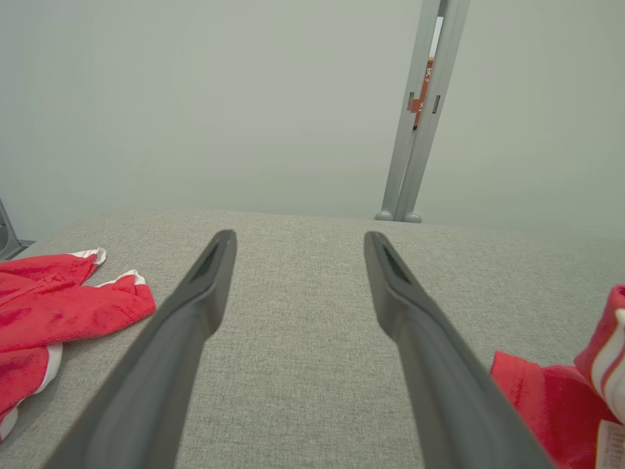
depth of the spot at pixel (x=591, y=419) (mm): 162
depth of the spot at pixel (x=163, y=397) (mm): 58
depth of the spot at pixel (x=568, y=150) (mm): 676
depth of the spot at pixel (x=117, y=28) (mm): 549
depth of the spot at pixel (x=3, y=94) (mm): 603
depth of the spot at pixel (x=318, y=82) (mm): 607
